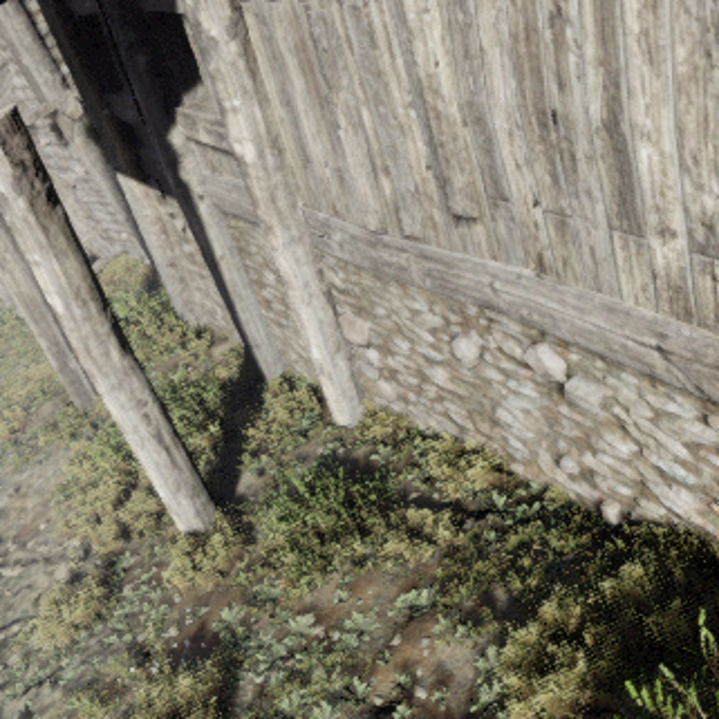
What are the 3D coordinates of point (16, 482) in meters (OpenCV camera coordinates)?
(-4.90, 1.81, 10.95)

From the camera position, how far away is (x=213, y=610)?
21.4ft

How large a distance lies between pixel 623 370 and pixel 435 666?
7.73 feet

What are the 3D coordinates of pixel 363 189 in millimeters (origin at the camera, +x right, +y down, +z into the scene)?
(59, -1288, 5508)

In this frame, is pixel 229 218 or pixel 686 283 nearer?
pixel 686 283

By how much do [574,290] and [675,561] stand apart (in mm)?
1863

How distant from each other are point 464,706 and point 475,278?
2803mm

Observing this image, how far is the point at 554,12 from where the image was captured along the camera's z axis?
331 cm

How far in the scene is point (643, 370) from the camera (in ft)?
13.1

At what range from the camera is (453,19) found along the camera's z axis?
3916 millimetres

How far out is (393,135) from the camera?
4908 millimetres

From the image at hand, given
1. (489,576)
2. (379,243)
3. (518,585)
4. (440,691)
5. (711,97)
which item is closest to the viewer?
(711,97)

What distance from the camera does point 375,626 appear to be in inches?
210

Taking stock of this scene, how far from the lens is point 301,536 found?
21.1 feet

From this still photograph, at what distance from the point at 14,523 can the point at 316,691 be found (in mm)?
6676

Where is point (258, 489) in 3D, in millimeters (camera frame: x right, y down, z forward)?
(-1060, 1425, 7934)

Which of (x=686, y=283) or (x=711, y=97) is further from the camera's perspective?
(x=686, y=283)

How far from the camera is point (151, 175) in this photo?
10263 mm

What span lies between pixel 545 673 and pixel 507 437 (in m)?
2.17

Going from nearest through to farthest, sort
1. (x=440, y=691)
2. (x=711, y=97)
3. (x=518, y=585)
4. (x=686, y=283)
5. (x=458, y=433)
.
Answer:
(x=711, y=97) → (x=686, y=283) → (x=440, y=691) → (x=518, y=585) → (x=458, y=433)

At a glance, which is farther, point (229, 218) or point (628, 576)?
point (229, 218)

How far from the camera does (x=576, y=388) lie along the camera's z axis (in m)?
4.54

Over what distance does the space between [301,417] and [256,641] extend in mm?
3358
